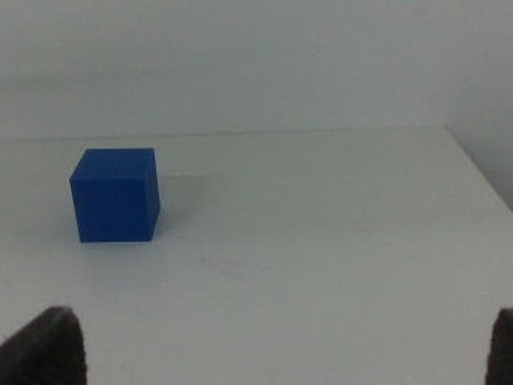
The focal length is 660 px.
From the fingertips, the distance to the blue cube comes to 34.8 centimetres.
